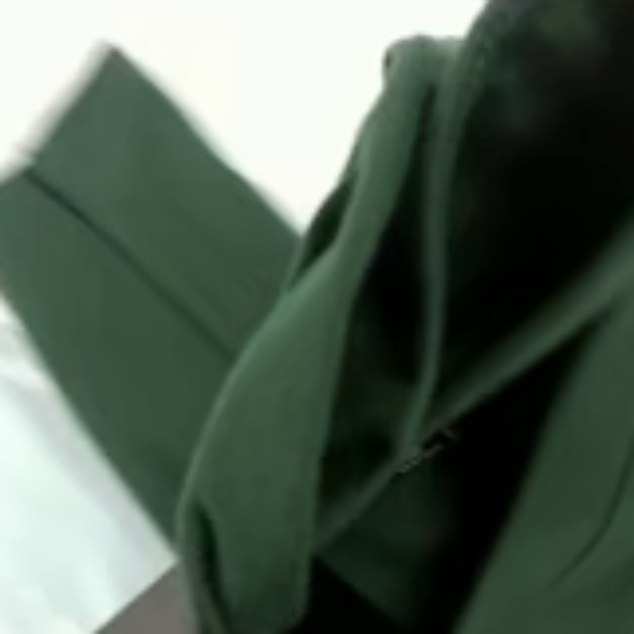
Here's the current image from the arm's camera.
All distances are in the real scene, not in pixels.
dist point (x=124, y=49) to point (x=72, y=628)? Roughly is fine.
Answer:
About 25 centimetres.
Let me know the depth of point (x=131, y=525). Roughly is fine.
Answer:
About 37 centimetres.
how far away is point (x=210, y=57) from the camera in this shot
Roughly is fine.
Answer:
About 38 centimetres.
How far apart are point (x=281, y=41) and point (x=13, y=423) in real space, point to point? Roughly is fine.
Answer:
About 20 centimetres.
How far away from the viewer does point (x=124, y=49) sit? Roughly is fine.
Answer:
About 39 centimetres.
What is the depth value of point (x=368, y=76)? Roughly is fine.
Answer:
About 35 centimetres.
